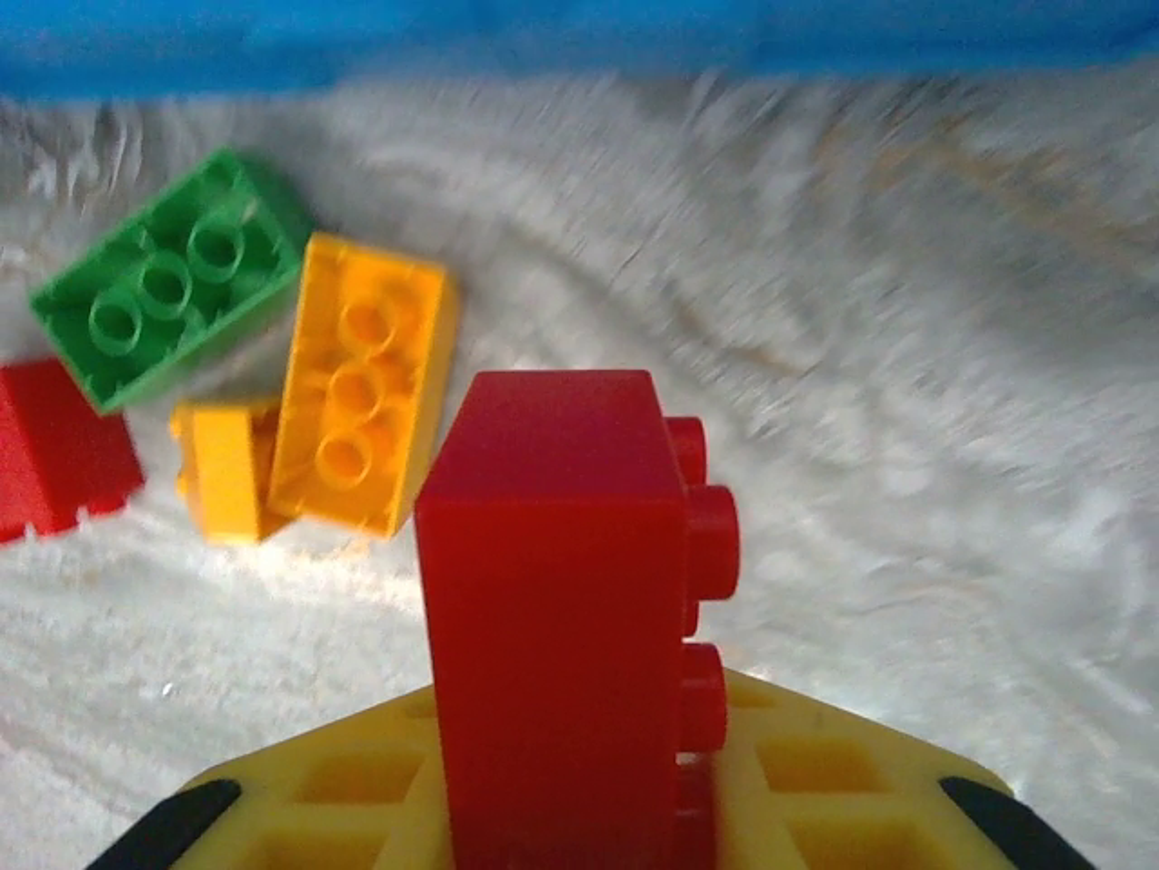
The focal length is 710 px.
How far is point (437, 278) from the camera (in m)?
0.15
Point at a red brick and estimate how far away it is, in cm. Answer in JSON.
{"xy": [64, 450], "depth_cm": 17.2}
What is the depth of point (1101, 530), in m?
0.17
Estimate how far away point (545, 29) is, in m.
0.11
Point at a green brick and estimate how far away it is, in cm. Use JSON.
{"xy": [172, 299], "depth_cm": 16.5}
